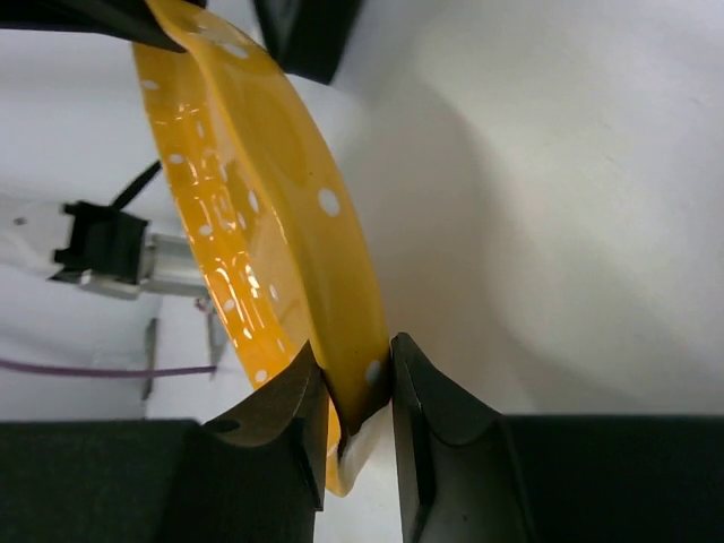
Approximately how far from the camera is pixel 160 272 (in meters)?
0.462

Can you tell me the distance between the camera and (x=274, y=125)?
10.8 centimetres

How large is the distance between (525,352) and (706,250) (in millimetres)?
61

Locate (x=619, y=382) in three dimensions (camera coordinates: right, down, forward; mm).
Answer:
(69, 29, 122)

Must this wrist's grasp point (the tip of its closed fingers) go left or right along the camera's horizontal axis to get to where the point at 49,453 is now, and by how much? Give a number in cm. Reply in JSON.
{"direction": "left", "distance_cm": 2.1}

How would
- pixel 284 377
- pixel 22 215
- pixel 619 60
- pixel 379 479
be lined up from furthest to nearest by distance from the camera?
pixel 22 215 > pixel 379 479 > pixel 619 60 > pixel 284 377

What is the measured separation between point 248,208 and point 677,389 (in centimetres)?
19.4

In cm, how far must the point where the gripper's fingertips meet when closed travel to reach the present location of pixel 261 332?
11.1

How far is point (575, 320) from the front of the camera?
136 mm

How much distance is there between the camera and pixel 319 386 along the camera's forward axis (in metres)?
0.105

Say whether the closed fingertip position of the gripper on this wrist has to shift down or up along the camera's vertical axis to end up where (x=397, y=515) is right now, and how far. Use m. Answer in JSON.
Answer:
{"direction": "down", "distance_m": 0.084}

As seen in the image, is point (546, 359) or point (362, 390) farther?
point (546, 359)

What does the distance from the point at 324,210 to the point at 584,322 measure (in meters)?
0.085

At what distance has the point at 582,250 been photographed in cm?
13.8

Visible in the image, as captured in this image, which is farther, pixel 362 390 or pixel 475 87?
pixel 475 87

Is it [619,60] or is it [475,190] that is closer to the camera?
[619,60]

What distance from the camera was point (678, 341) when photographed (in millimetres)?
111

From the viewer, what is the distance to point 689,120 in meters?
0.117

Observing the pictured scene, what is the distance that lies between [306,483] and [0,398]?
4.391ft

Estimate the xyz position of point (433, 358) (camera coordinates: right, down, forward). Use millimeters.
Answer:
(27, 35, 190)

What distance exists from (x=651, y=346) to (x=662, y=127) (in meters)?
0.061

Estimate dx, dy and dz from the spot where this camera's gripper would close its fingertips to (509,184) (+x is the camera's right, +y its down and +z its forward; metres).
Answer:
(0.055, -0.056, 0.018)

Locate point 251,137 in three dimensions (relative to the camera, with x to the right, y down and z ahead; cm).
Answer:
(-2.7, -3.2, 10.1)

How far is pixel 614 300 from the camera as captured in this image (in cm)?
12.7

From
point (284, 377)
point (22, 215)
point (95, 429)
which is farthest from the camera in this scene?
point (22, 215)

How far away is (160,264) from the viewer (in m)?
0.461
